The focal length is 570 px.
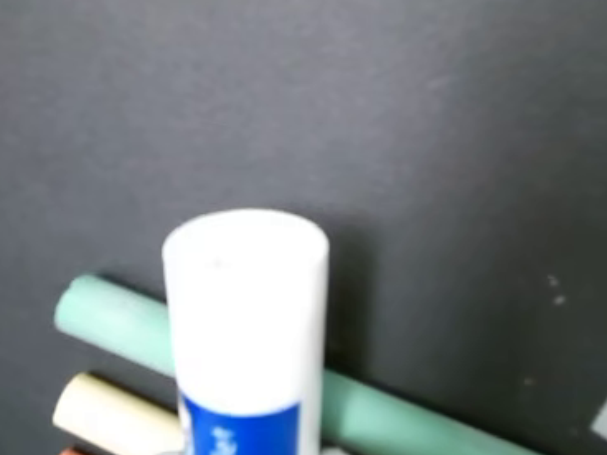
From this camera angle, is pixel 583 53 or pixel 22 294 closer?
pixel 583 53

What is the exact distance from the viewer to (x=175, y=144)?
0.269 feet

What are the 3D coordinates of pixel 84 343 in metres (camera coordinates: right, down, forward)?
(-0.039, 0.021, 0.101)

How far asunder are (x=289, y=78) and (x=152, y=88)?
0.79 inches

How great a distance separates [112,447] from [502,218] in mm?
75

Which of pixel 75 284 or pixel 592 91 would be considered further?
pixel 75 284

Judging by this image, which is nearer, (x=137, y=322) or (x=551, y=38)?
(x=551, y=38)

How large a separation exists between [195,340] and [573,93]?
0.052 meters

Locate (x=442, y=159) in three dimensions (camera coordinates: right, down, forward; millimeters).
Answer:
(18, -9, 75)

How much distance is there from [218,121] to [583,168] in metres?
0.047

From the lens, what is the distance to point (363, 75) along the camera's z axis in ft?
0.238

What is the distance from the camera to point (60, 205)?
9.1 centimetres

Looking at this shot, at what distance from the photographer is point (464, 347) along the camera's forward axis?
8.5 centimetres

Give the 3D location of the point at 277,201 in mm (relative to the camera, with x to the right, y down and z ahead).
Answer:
(-4, -4, 82)

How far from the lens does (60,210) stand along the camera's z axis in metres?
0.091

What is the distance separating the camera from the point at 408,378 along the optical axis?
0.089 m

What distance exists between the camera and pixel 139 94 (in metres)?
0.080

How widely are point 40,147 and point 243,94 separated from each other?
0.114 ft

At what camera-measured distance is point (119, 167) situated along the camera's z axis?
0.085 meters

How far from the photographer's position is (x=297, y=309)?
0.203 feet

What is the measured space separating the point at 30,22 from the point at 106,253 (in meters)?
0.036
